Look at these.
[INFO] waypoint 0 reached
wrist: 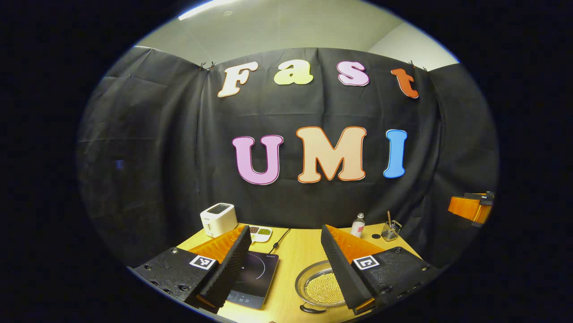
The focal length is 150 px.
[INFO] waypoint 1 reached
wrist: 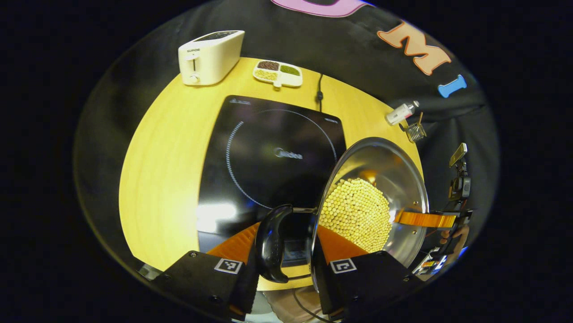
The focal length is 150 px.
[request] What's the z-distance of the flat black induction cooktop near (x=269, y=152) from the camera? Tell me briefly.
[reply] 0.243 metres, roughly.
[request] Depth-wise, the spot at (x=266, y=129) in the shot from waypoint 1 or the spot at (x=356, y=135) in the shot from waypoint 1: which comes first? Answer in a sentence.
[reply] That's the spot at (x=266, y=129) in the shot from waypoint 1.
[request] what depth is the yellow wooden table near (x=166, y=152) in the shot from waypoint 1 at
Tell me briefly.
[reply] Looks like 0.215 metres.
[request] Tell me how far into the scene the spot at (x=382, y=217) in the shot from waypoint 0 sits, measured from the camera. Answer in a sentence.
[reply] I'd say 0.644 metres.
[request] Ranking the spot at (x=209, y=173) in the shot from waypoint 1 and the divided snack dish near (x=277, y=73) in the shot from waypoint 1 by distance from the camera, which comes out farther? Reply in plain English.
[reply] Looks like the divided snack dish near (x=277, y=73) in the shot from waypoint 1.
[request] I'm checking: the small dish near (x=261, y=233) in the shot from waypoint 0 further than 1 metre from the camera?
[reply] Nope
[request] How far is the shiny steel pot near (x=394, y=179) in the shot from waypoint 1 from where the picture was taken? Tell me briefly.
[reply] Looks like 0.199 metres.
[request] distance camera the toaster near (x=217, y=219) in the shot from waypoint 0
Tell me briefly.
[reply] Maybe 0.606 metres.
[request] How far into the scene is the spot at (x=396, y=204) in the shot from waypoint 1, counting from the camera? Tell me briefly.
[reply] 0.201 metres or so.
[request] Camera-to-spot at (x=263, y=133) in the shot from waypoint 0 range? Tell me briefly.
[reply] Somewhere near 0.733 metres.
